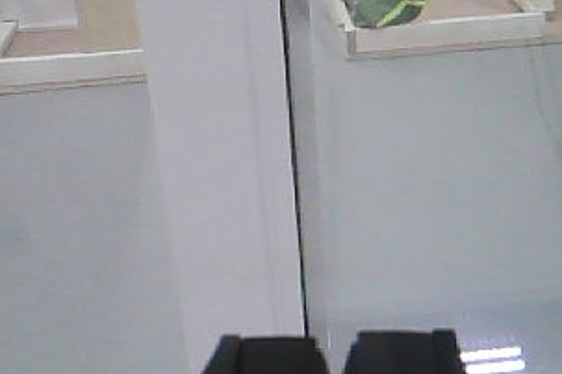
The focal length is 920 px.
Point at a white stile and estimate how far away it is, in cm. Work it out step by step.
Location: (208, 58)
Opposite edges: (145, 67), (283, 50)
Apparent size = sqrt((283 - 145)^2 + (67 - 50)^2) = 139 px
Real size ≈ 7.5 cm
Depth = focal length * real size / apparent size = 920 * 7.5 / 139 = 49.6 cm
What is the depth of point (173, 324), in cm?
59.8
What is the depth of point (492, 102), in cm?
54.3
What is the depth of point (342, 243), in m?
0.565
